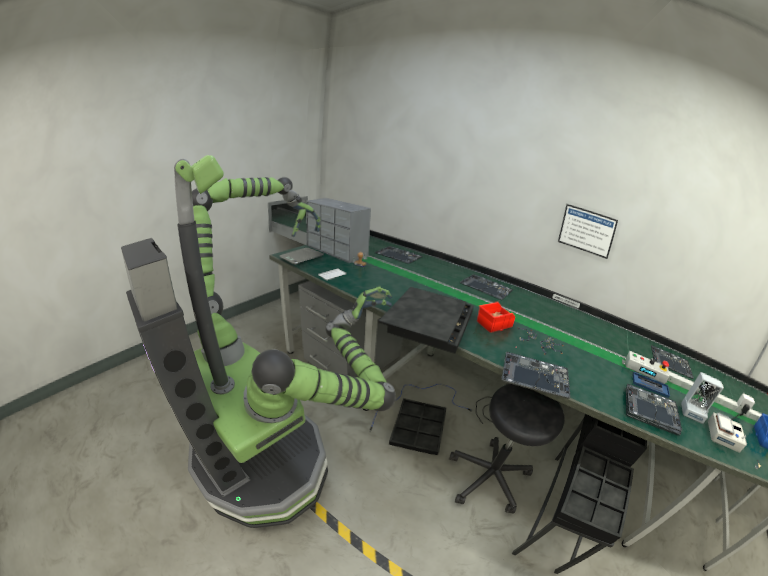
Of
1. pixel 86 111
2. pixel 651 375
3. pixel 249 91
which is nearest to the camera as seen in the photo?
pixel 651 375

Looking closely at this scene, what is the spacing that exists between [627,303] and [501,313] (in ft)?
2.932

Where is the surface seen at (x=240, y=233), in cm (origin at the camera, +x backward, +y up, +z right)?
(-227.1, 43.7, -115.1)

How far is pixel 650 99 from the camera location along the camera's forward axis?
0.964 m

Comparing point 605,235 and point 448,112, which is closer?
point 605,235

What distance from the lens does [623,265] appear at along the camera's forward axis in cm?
137.1

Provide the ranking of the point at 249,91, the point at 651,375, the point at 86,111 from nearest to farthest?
1. the point at 651,375
2. the point at 86,111
3. the point at 249,91

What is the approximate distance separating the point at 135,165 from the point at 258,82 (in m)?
1.096

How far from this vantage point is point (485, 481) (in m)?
1.297

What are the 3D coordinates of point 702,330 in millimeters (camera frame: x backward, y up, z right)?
(-1090, -246, 1840)

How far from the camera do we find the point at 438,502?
3.928 ft

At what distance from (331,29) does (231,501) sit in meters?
3.334

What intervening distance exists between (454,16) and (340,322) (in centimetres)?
204.4

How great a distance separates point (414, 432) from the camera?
1570 mm

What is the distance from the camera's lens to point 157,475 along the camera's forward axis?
3.507 feet

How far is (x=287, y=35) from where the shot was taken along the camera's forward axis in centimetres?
181.8

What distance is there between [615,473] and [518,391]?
569 mm

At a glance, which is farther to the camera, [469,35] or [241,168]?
[241,168]

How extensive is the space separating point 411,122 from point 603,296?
5.565 feet

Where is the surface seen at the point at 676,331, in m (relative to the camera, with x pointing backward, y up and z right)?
(-1.214, -0.253, 1.704)

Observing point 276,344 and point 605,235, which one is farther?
point 276,344

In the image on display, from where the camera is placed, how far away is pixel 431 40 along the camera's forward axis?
161.5 centimetres

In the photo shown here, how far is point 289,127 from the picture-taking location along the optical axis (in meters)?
2.243
